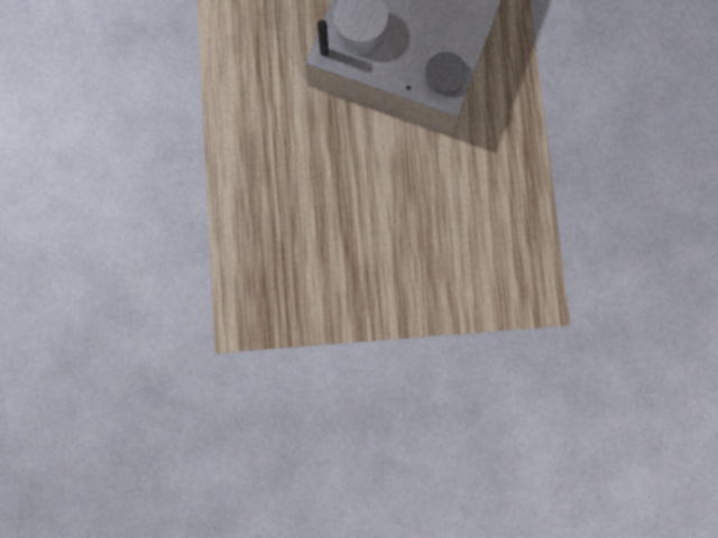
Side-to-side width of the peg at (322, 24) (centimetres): 0.9
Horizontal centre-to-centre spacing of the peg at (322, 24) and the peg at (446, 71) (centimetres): 11.8
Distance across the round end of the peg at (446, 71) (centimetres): 4.0
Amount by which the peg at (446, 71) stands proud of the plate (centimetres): 0.9
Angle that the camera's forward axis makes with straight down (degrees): 10
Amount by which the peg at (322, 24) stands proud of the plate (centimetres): 5.8
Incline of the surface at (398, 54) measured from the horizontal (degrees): 0
